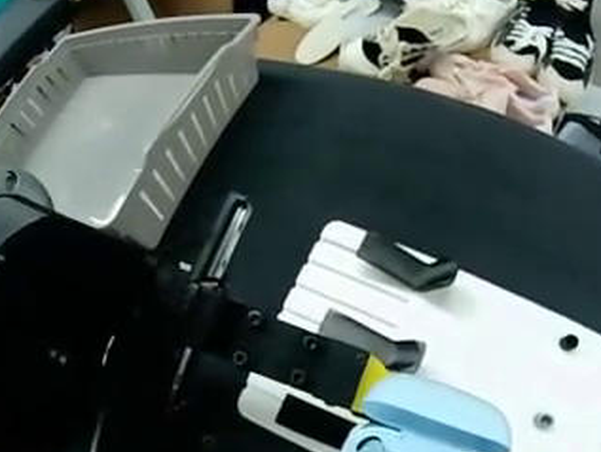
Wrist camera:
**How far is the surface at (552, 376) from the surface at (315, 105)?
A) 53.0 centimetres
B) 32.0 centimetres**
B

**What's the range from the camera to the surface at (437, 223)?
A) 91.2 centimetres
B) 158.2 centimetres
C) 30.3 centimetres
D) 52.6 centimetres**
C

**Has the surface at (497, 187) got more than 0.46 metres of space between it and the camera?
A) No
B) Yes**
A

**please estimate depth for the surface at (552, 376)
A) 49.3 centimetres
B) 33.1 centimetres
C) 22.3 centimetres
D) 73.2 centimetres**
C

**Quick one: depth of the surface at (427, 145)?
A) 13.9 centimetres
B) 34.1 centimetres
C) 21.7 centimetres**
B

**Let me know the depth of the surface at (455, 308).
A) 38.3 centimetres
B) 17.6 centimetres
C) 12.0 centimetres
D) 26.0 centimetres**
D

